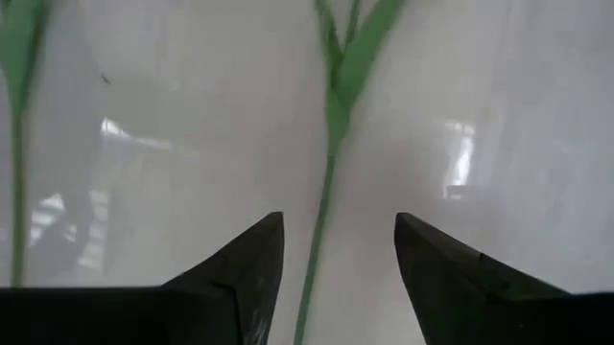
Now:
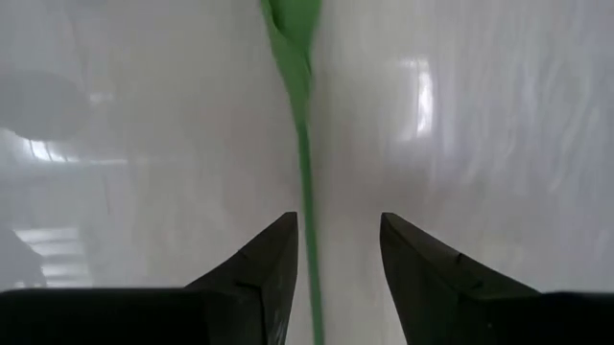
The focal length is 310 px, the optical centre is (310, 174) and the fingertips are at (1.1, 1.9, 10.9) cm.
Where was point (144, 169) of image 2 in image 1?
[183, 156]
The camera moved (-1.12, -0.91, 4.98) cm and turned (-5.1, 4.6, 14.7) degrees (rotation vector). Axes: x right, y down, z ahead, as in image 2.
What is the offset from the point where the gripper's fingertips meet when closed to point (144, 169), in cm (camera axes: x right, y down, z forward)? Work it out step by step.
Same point in image 1: (183, 156)
Lens distortion: small
Without the rotation = (183, 156) rotated by (5.1, -4.6, -14.7) degrees = (148, 165)
Disparity in x = 148 - 144 = 4 px, too small to triangulate
Depth by eye ≈ 13.3 cm
Right of the camera = (x - centre x) * depth / focal length = (144 - 310) * 13.3 / 310 = -7.1 cm
Down from the camera = (y - centre y) * depth / focal length = (169 - 174) * 13.3 / 310 = -0.2 cm
Offset = (right, down, depth) - fingertips = (-7.1, -0.2, 13.3) - (1.1, 1.9, 10.9) = (-8.2, -2.1, 2.4) cm
Would the fingertips close on that exact spot? no
